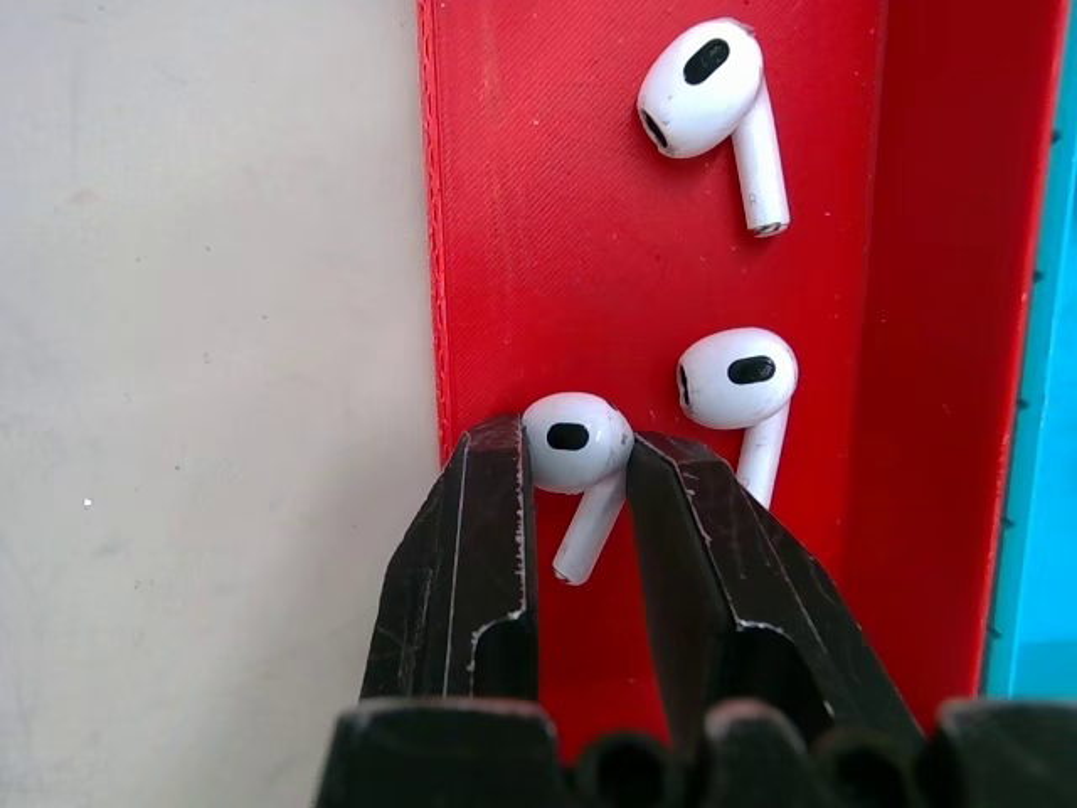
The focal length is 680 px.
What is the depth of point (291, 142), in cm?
10.8
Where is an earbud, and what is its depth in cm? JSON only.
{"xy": [704, 93], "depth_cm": 9.5}
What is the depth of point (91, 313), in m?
0.11
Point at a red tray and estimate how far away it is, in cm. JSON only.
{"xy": [589, 253], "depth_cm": 11.0}
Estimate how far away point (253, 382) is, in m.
0.11
